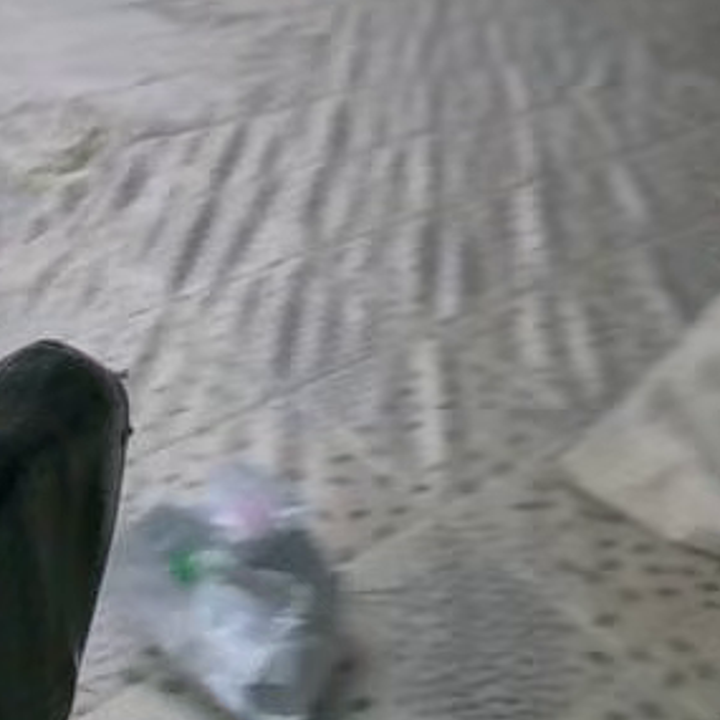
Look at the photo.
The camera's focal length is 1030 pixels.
Prompt: Let me know whether the wrapper exceeds 200 mm in width.
Response: no

Prompt: What's the depth of the wrapper in this frame?
Response: 323 mm

